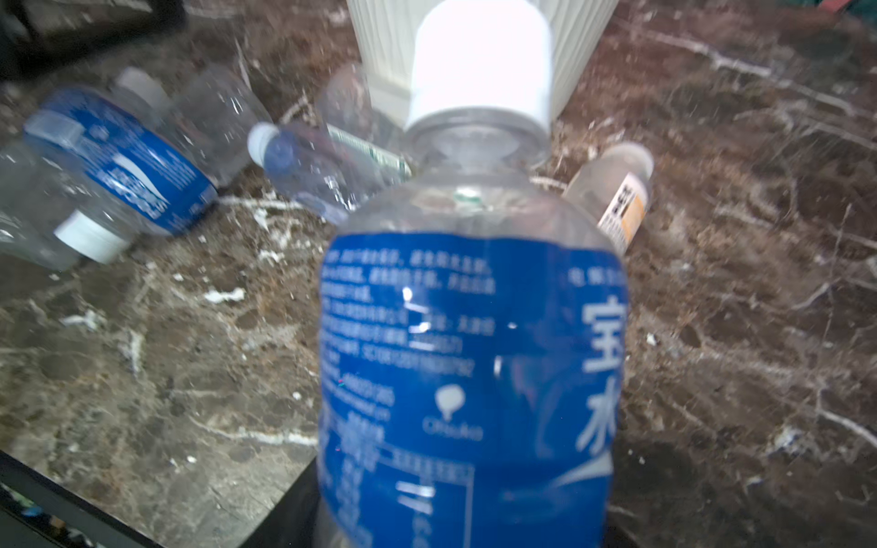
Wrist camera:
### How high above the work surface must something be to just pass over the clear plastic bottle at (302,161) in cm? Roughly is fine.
5 cm

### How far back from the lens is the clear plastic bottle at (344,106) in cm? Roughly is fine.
23 cm

